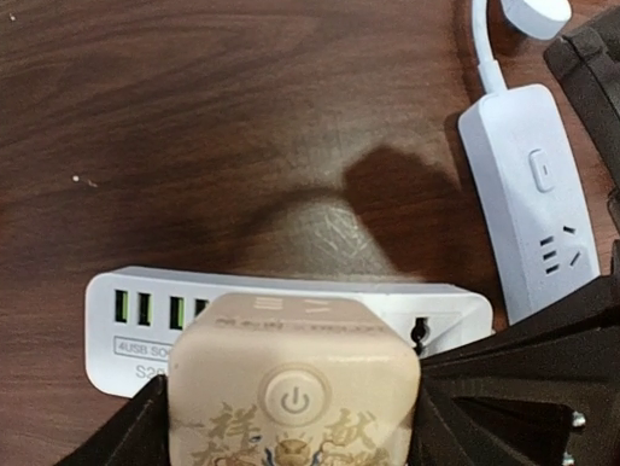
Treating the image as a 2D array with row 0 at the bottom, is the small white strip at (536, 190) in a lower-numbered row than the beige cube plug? no
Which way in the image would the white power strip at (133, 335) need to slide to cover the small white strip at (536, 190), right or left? right
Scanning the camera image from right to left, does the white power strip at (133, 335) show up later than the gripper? yes
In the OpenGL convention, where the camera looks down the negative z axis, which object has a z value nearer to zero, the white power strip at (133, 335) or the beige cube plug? the beige cube plug
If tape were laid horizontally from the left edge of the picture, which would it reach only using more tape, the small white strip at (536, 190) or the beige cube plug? the small white strip
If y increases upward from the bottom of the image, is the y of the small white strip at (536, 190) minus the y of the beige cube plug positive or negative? positive
